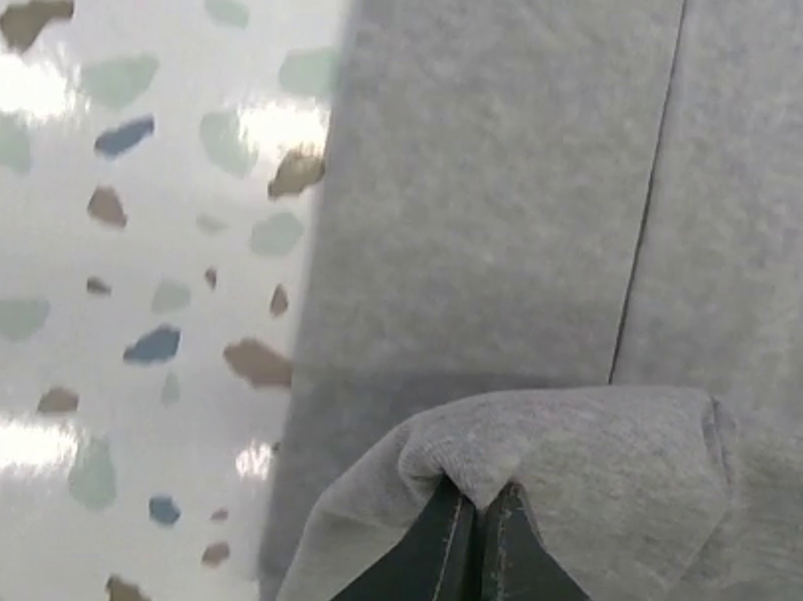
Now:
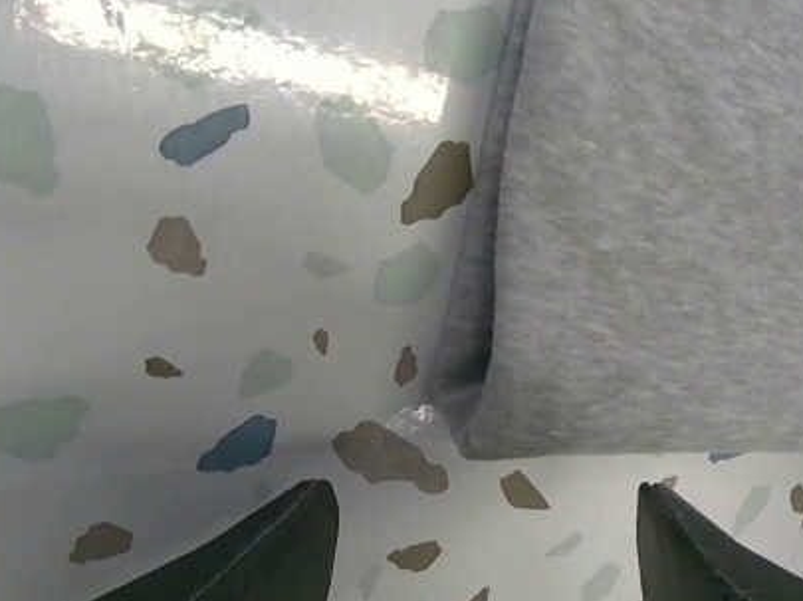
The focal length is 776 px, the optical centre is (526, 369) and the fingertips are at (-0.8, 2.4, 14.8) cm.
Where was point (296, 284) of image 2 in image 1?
[191, 236]
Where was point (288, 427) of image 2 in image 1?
[189, 336]
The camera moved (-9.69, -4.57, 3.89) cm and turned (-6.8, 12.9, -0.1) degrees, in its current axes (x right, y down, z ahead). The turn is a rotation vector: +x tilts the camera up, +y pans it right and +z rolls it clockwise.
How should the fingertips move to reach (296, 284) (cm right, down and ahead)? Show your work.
Same point in image 1: (191, 236)
Lens distortion: small
Corrected for the turn = (191, 236) rotated by (6.8, -12.9, 0.1) degrees = (-58, 111)
Shift in x = -58 - 296 = -354 px
Pixels from centre = -58 - 526 = -584 px
Depth = (focal length × move right - pixels from centre × move ahead) / shift = (776 × (-9.69) - (-584) × 3.89) / (-354) = (-7519.44 - (-2271.76)) / (-354) = -5247.68 / (-354) = 14.8 cm
Right of the camera = (x - centre x) × depth / focal length = (296 - 526) × 14.8 / 776 = -4.4 cm
Down from the camera = (y - centre y) × depth / focal length = (284 - 369) × 14.8 / 776 = -1.6 cm
From the fingertips = (right, down, depth) - fingertips = (-4.4, -1.6, 14.8) - (-0.8, 2.4, 14.8) = (-3.6, -4.0, 0.0) cm
Would the fingertips close on that exact spot? no
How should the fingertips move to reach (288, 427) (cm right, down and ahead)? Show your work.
Same point in image 1: (189, 336)
Lens distortion: small
Corrected for the turn = (189, 336) rotated by (6.8, -12.9, 0.1) degrees = (-52, 230)
Shift in x = -52 - 288 = -340 px
Pixels from centre = -52 - 526 = -578 px
Depth = (focal length × move right - pixels from centre × move ahead) / shift = (776 × (-9.69) - (-578) × 3.89) / (-340) = (-7519.44 - (-2248.42)) / (-340) = -5271.02 / (-340) = 15.5 cm
Right of the camera = (x - centre x) × depth / focal length = (288 - 526) × 15.5 / 776 = -4.8 cm
Down from the camera = (y - centre y) × depth / focal length = (427 - 369) × 15.5 / 776 = 1.2 cm
From the fingertips = (right, down, depth) - fingertips = (-4.8, 1.2, 15.5) - (-0.8, 2.4, 14.8) = (-4.0, -1.2, 0.7) cm
Would the fingertips close on that exact spot? maybe
